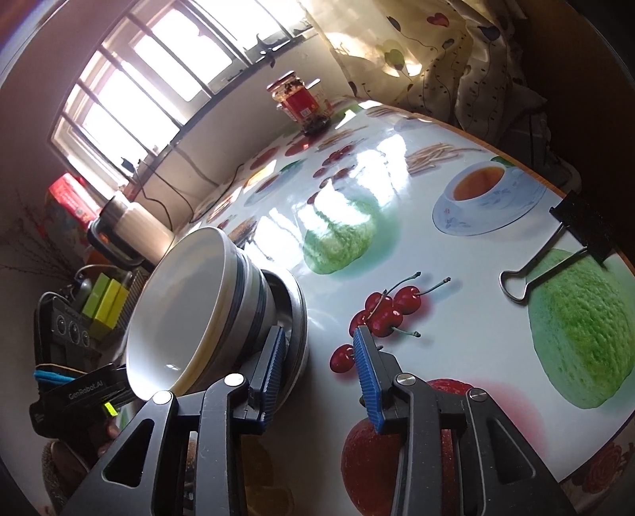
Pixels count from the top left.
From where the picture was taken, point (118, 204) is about 17.9 inches away.
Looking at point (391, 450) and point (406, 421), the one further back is point (391, 450).
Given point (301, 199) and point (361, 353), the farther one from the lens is point (301, 199).
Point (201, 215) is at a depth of 23.0 inches.
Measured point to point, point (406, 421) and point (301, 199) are 10.5 inches apart.
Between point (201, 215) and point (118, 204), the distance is 9.5 inches.
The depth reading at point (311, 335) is 6.5 inches.
